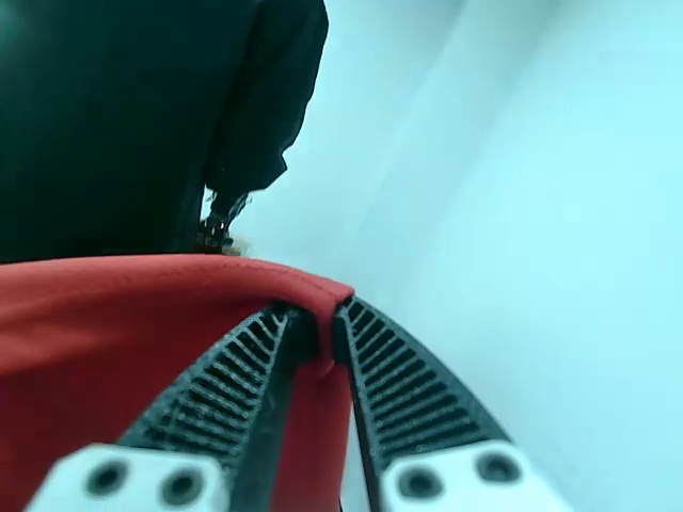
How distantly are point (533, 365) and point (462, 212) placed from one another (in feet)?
1.40

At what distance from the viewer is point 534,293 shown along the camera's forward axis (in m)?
0.88

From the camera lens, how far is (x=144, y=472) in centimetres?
7.4

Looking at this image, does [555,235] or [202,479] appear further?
[555,235]

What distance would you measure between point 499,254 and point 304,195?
67.3 cm

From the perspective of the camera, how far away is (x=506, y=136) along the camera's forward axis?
3.648 feet

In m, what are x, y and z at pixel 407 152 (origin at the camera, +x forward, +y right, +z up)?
(1.463, 0.216, 0.293)

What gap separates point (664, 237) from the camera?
71.3 centimetres

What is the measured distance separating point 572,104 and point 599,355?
519 millimetres

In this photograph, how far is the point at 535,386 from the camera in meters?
0.81

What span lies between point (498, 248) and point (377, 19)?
79.6 cm

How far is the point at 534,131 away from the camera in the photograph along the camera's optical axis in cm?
104.0

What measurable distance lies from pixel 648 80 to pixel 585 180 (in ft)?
0.65

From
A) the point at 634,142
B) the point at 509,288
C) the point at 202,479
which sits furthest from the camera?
the point at 509,288

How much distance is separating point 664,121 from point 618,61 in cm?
19.4

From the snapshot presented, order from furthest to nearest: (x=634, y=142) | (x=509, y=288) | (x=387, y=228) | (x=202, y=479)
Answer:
1. (x=387, y=228)
2. (x=509, y=288)
3. (x=634, y=142)
4. (x=202, y=479)

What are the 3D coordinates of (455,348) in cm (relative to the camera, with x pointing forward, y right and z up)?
(101.1, 24.9, -20.7)

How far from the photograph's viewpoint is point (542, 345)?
2.724 feet

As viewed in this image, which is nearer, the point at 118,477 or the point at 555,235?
the point at 118,477

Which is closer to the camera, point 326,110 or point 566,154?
point 566,154

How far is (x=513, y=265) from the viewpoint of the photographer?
3.128 feet

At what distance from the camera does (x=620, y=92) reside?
884 millimetres

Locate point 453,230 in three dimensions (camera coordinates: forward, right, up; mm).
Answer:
(1150, 279, 43)
